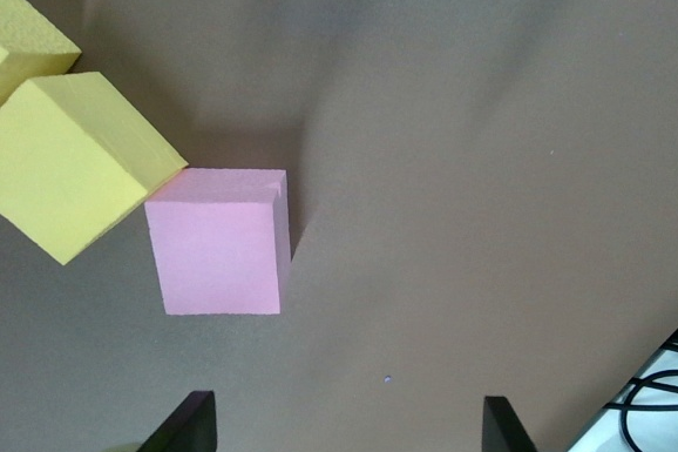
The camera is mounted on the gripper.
Relative to the gripper's current aim, how far over and up or down is the yellow block at (35,48)? Roughly is fine. Write numbers in words.
Six inches to the left, six inches up

Along the viewing direction, how far away is the yellow block at (35,48)? Roughly is fine. Write numbers in words.
Eight inches

